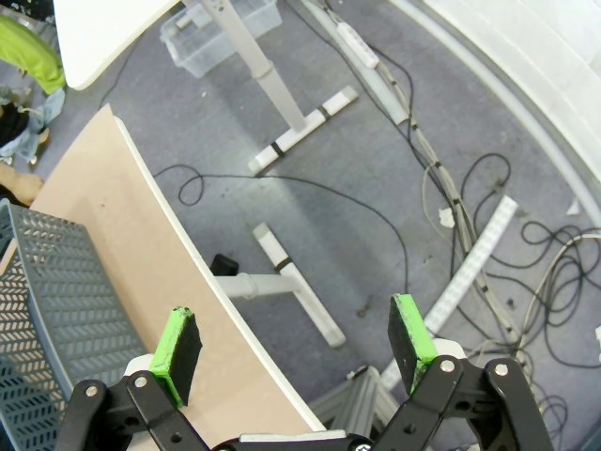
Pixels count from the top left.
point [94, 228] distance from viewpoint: 38.3 centimeters.
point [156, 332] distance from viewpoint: 34.0 centimeters.
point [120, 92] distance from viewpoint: 159.4 centimeters.
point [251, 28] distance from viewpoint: 133.3 centimeters.
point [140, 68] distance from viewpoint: 157.9 centimeters.
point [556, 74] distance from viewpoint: 77.5 centimeters.
